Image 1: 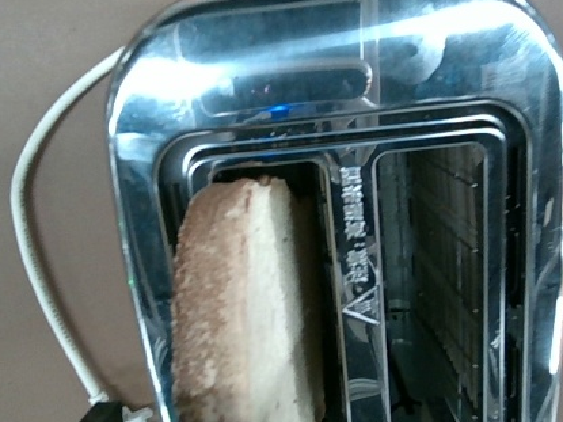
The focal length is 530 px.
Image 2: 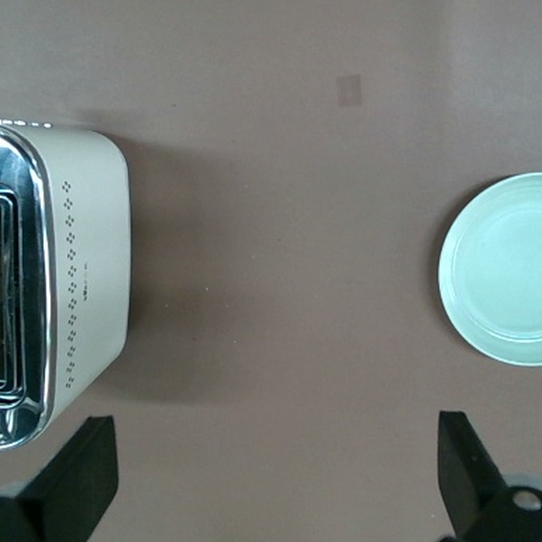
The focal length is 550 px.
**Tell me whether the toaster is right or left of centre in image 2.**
left

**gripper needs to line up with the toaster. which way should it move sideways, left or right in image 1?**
right

